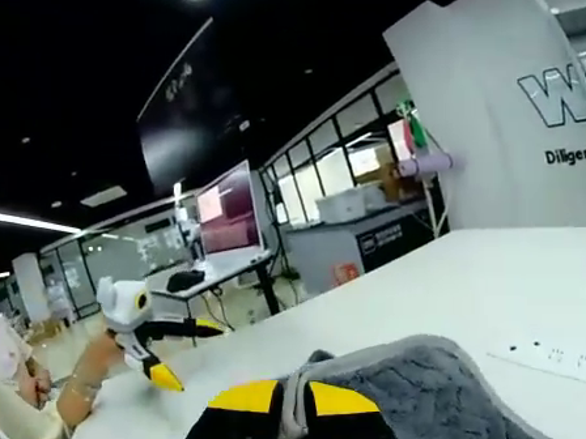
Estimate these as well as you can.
### Depth-wise, the spot at column 302, row 182 or the spot at column 463, row 75: which comes first?
Options: the spot at column 463, row 75 | the spot at column 302, row 182
the spot at column 463, row 75

### Guess how far the spot at column 143, row 213 is from the lens.
Options: 5.54 m | 2.59 m
5.54 m

### Which one is farther, camera-wise: the spot at column 458, row 111 or the spot at column 368, row 123?
Options: the spot at column 458, row 111 | the spot at column 368, row 123
the spot at column 368, row 123

### how about the spot at column 360, row 154, is it farther than 2 m from the camera
Options: Yes | No
Yes

